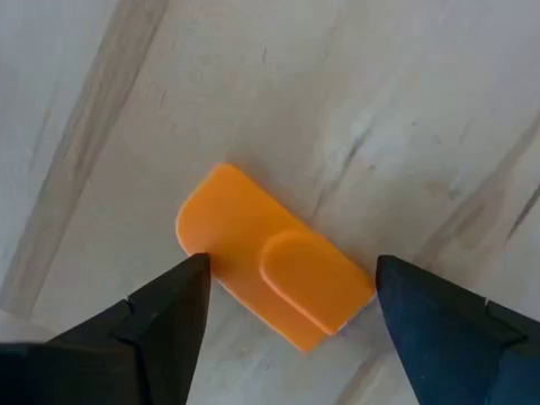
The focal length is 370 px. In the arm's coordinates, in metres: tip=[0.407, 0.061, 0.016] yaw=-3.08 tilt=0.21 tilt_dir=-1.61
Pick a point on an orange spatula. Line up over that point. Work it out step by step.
Orange spatula: pixel (271, 271)
Where the gripper would land: (295, 269)
Offset right in the picture ≈ -0.007 m
Offset up in the picture ≈ 0.000 m
Picture right, in the arm's axes = (cos(yaw), sin(yaw)) = (cos(-3.08), sin(-3.08)) = (-0.998, -0.062)
Picture up, in the arm's axes = (-sin(yaw), cos(yaw)) = (0.062, -0.998)
Move = offset right * picture right + offset up * picture up = -0.007 * (-0.998, -0.062) + 0.000 * (0.062, -0.998) = (0.007, 0.000) m
Goal = tip + move = (0.407, 0.061) + (0.007, 0.000) = (0.414, 0.061) m
Length of the move = sqrt(0.007^2 + 0.000^2) = 0.007 m
Lined up before the move (within 0.02 m)? 0.007 < 0.02, so yes
